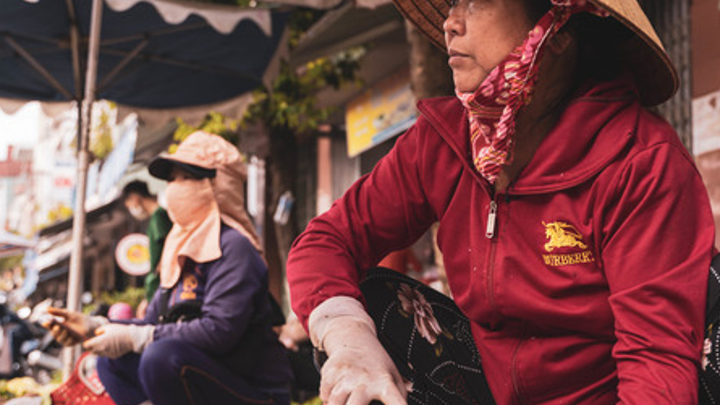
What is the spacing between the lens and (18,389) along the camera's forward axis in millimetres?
8109

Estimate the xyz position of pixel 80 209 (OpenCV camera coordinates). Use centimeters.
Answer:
(-166, 5, 611)

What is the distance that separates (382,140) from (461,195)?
325 inches

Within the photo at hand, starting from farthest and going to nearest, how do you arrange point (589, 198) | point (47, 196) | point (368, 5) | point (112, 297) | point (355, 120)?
1. point (47, 196)
2. point (112, 297)
3. point (355, 120)
4. point (368, 5)
5. point (589, 198)

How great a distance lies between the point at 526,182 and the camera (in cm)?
192

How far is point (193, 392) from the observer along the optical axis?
398 cm

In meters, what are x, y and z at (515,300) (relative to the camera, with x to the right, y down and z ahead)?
(0.31, 0.19, 1.92)

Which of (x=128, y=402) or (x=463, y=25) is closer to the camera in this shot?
(x=463, y=25)

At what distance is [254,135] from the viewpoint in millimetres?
10262

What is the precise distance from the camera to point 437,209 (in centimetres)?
215

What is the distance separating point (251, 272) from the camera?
4.09 metres

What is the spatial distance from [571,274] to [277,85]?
26.8ft

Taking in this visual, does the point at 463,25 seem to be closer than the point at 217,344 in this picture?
Yes

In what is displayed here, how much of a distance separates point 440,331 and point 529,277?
30 cm

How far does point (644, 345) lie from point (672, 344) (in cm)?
4

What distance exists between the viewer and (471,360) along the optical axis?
6.94ft

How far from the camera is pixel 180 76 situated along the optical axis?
295 inches

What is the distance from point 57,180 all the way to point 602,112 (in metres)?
27.3

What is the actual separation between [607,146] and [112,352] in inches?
111

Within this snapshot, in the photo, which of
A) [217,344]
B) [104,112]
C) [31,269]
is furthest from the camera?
[31,269]

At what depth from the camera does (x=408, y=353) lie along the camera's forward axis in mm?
2106

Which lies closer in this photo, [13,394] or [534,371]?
[534,371]

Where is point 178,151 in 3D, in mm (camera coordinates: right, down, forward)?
(-787, -220, 4445)
